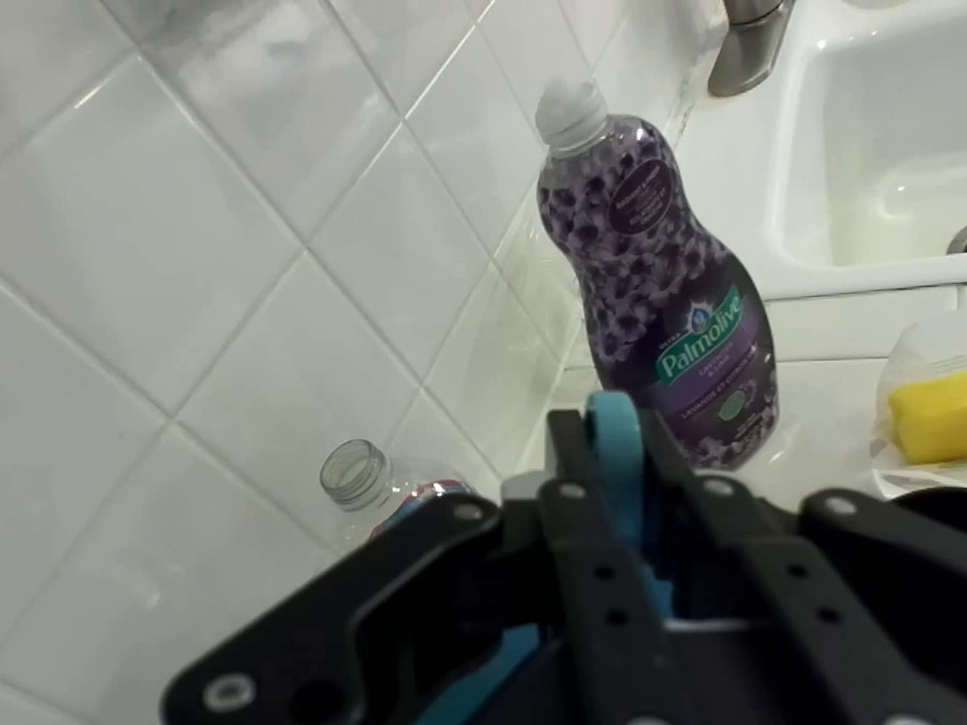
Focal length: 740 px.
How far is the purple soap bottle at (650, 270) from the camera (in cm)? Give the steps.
Physical size ≈ 7.6 cm
Opposite edges: (580, 296), (724, 244)
Apparent size = √((724 - 580)² + (296 - 244)²) = 153 px
Depth = focal length · physical size / apparent size = 740 · 7.6 / 153 = 36.8 cm
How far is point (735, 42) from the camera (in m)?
0.74
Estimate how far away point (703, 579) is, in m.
0.12
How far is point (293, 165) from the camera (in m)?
0.37
